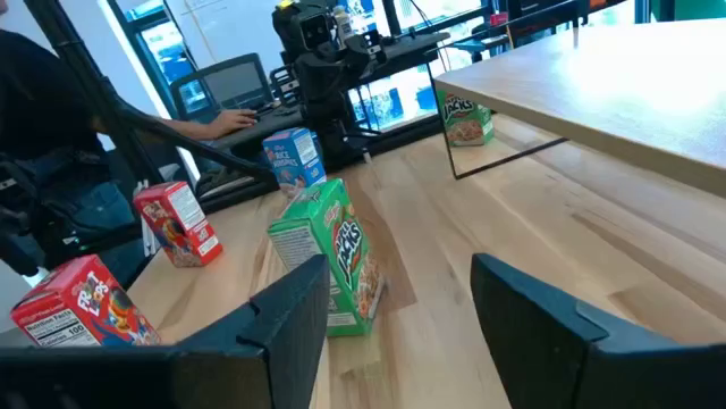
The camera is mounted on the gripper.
Input: Give me the depth of the surface at (363, 47). Measure in cm.
Output: 52.6
Input: Camera-to-surface at (242, 224) range, in cm?
Output: 64.9
Input: What's the distance to the surface at (635, 236) from the camera position, in cm?
Output: 32.2
